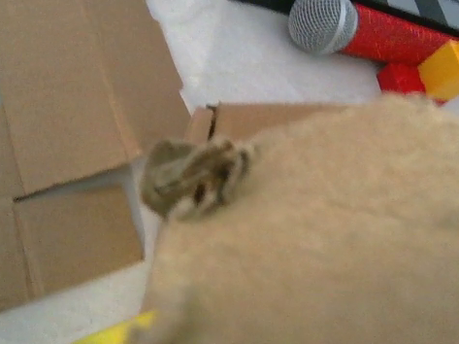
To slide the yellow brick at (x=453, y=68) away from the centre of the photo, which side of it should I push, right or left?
left

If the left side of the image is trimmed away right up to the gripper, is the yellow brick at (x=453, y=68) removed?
no

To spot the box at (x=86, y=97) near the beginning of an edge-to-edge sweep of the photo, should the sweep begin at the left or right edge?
left

